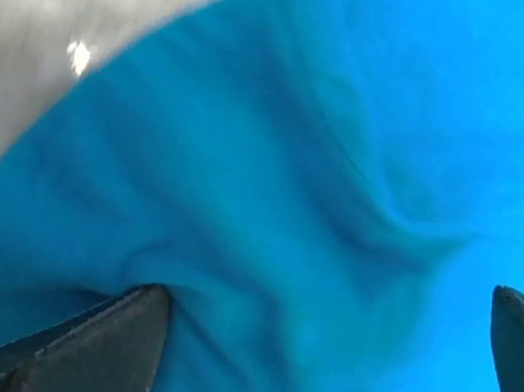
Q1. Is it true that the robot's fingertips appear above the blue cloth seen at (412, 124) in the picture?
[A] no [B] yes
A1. A

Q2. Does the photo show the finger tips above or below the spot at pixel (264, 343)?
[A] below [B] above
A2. B

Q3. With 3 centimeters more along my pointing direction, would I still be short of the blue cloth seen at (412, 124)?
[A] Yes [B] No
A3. A

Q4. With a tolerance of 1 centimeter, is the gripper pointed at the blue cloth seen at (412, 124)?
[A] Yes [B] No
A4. B

